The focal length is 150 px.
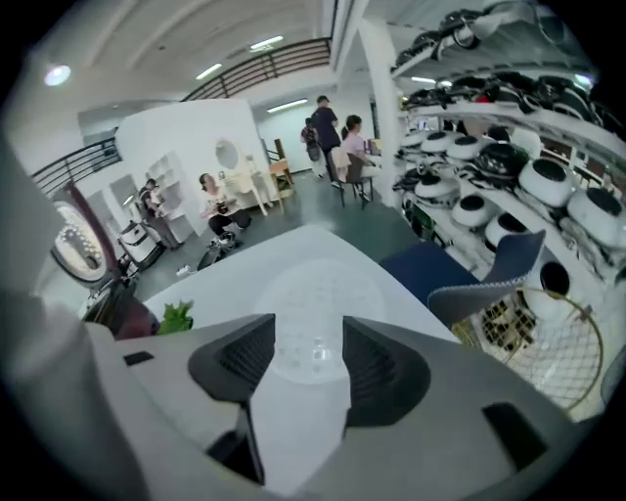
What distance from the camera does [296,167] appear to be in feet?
15.573

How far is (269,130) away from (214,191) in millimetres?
3553

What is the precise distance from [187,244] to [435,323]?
389.9 centimetres

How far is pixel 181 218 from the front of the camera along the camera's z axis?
289.9 centimetres

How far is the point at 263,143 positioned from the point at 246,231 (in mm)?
1643

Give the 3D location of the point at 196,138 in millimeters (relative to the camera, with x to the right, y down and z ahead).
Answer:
(-2210, -2058, 2006)

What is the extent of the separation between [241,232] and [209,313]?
2.261 meters

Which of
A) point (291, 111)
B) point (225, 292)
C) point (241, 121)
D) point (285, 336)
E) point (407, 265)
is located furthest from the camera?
point (291, 111)

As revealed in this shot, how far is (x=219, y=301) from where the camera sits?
33.9 cm

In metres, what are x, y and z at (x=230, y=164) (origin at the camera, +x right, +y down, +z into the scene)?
(-1.553, -1.550, 2.408)

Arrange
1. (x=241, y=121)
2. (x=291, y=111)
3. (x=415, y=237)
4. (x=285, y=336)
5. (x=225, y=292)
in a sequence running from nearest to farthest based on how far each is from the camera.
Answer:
(x=285, y=336) < (x=225, y=292) < (x=415, y=237) < (x=241, y=121) < (x=291, y=111)

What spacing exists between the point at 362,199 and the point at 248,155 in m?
2.142

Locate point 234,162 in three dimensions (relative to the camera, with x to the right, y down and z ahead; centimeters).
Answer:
(-146.3, -157.1, 239.2)

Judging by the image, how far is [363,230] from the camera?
1661mm

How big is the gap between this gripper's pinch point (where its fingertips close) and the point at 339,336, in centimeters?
16.0

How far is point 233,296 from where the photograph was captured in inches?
13.52

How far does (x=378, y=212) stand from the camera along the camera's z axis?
6.106 feet

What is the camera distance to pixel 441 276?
54.2 cm

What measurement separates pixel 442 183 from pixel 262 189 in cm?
277.5

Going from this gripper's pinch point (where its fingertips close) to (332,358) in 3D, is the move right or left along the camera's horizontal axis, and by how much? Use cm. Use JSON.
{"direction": "right", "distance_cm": 3.9}

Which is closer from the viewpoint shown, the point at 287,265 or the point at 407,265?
the point at 287,265

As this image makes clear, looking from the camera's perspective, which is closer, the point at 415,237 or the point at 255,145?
the point at 415,237

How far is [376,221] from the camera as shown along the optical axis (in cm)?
172.3

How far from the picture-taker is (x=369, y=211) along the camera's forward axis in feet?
6.319

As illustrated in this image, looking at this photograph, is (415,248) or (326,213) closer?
(415,248)

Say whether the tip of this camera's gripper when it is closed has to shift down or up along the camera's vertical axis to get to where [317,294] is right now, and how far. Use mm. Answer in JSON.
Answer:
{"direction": "down", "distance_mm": 47}

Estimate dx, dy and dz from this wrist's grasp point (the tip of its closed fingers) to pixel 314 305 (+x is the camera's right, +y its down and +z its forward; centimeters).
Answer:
(1.3, 6.5, 17.0)
